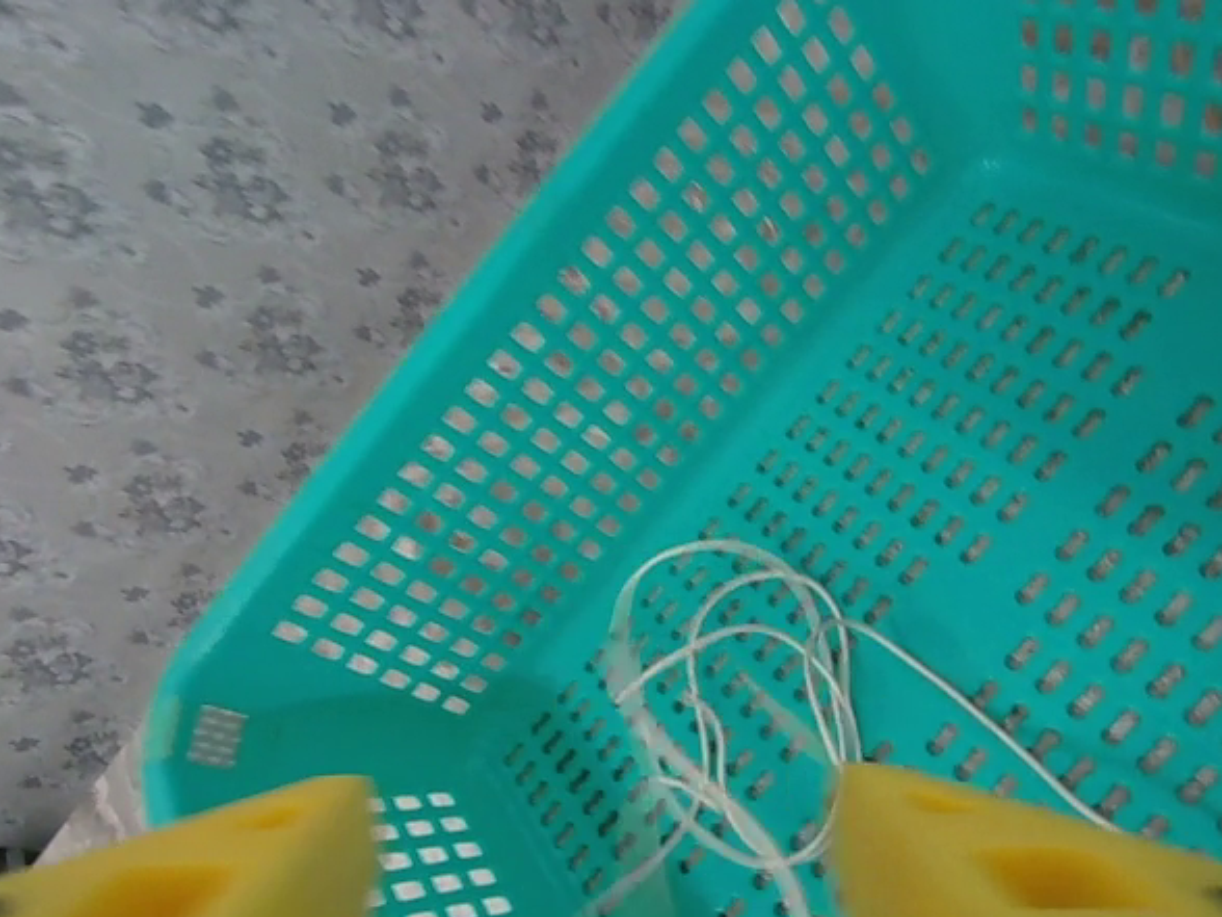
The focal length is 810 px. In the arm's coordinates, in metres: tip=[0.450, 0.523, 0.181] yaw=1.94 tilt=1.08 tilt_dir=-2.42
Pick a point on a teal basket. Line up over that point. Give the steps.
Teal basket: at (878, 300)
Going straight down, the gripper lands at: (926, 892)
Error right in the picture ≈ 0.025 m (measured parallel to the ground, though from here the point appears left of the landing spot)
Error up in the picture ≈ 0.177 m
Picture right, in the arm's axes = (cos(yaw), sin(yaw)) = (cos(1.94), sin(1.94)) = (-0.361, 0.933)
Picture up, in the arm's axes = (-sin(yaw), cos(yaw)) = (-0.933, -0.361)
Move = error right × picture right + error up × picture up = 0.025 × (-0.361, 0.933) + 0.177 × (-0.933, -0.361) = (-0.174, -0.041) m
New position = tip + move = (0.450, 0.523) + (-0.174, -0.041) = (0.276, 0.482) m
Length of the move = √((-0.174)² + (-0.041)²) = 0.179 m
Lined up before the move (within 0.02 m)? 0.179 ≥ 0.02, so no
